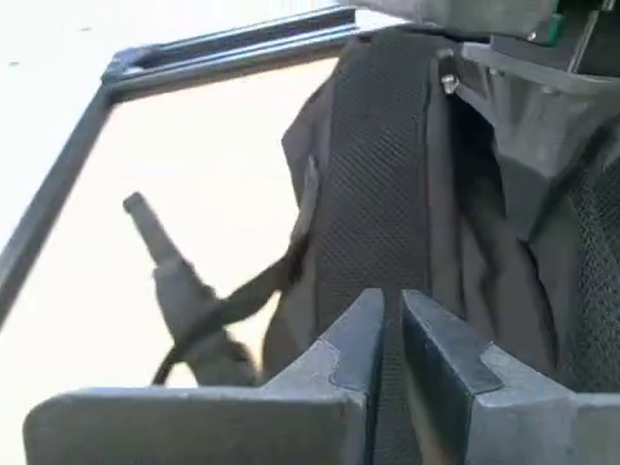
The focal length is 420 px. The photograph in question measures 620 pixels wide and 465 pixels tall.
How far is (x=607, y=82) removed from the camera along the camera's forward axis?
0.366 ft

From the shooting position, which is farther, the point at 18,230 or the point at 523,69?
the point at 18,230

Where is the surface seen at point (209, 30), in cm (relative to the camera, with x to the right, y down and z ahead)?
(-11.7, -23.9, 50.8)

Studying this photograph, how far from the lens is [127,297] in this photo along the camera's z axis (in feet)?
1.02

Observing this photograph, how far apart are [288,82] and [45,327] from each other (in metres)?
0.29

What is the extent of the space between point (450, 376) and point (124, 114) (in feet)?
1.59

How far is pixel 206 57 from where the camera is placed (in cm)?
46.2

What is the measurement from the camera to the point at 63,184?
1.339 feet

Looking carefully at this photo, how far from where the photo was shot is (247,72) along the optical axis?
442 mm

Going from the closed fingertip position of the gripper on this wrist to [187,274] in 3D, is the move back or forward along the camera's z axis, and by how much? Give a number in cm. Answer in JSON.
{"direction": "forward", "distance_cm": 19.9}

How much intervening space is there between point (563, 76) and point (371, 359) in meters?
0.10

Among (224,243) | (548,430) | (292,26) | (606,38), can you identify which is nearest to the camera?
(548,430)

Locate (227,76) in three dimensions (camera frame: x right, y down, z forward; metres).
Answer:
(-0.084, -0.163, 0.449)

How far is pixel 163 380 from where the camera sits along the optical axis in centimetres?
26.0

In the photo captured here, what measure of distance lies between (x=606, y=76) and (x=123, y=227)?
1.129 feet

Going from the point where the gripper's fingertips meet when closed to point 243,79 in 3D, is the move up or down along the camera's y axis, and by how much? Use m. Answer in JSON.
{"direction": "up", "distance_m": 0.179}

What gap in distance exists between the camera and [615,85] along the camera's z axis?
11.2cm

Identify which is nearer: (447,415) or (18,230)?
(447,415)

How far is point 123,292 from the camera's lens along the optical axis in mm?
317

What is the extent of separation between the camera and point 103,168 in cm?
41.7

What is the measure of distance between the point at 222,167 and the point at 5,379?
0.698 ft

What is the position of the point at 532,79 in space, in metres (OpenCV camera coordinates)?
(0.068, -0.047, 0.120)

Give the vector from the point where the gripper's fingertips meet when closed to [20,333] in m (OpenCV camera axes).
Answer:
(-0.230, 0.053, 0.214)

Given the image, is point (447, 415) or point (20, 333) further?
point (20, 333)

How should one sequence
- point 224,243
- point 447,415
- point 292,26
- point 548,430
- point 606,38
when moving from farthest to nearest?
point 292,26 > point 224,243 > point 606,38 > point 447,415 > point 548,430

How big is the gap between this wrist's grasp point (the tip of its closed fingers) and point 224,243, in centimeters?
22.4

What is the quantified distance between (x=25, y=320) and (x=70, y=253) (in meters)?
0.06
